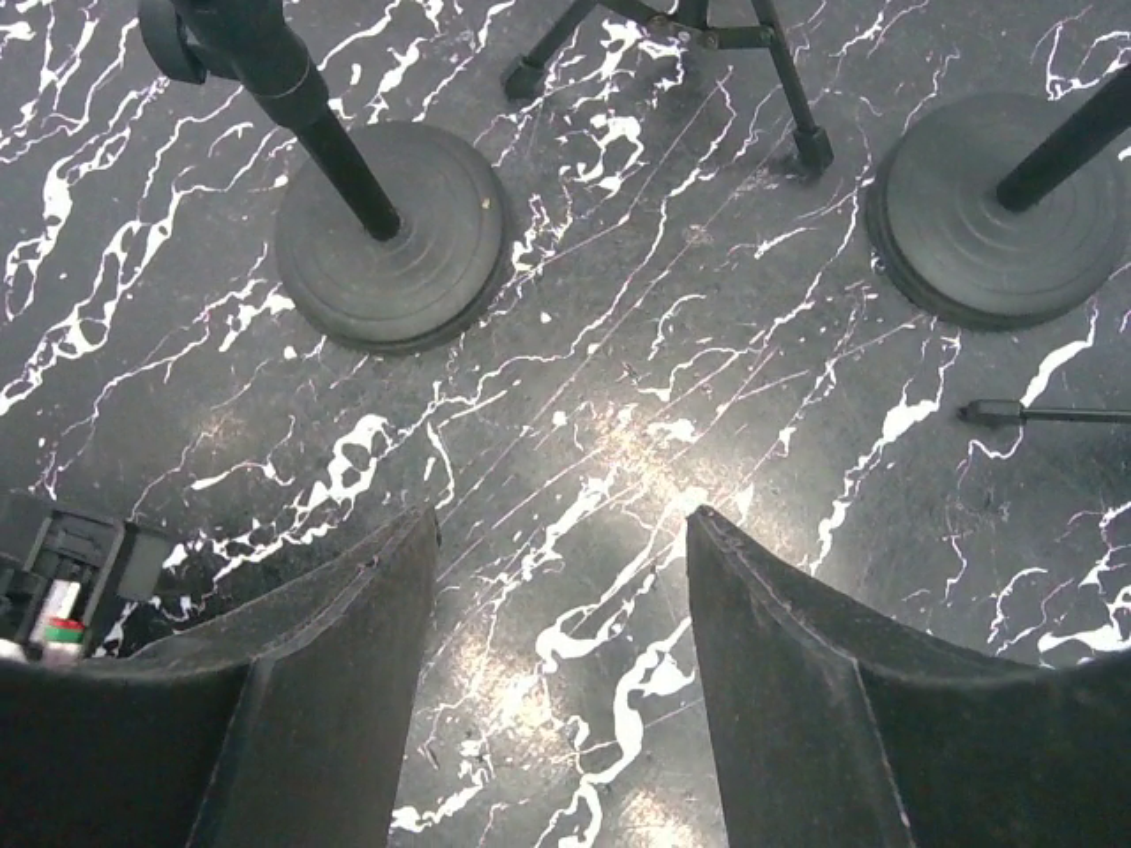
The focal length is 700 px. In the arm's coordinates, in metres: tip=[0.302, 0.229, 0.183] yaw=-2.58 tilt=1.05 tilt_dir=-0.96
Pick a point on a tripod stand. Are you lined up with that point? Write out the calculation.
Tripod stand: pixel (736, 36)
Where the gripper would land if it went straight down: (593, 543)
Gap right in the image ≈ 0.066 m
Gap up in the image ≈ 0.217 m
Image right, in the arm's axes = (cos(yaw), sin(yaw)) = (cos(-2.58), sin(-2.58)) = (-0.846, -0.533)
Image up, in the arm's axes = (-sin(yaw), cos(yaw)) = (0.533, -0.846)
Move = gap right × image right + gap up × image up = 0.066 × (-0.846, -0.533) + 0.217 × (0.533, -0.846) = (0.060, -0.219) m
Goal = tip + move = (0.302, 0.229) + (0.060, -0.219) = (0.362, 0.010) m
Length of the move = √(0.060² + (-0.219)²) = 0.227 m
Lined up (within 0.02 m)? 0.227 ≥ 0.02, so no
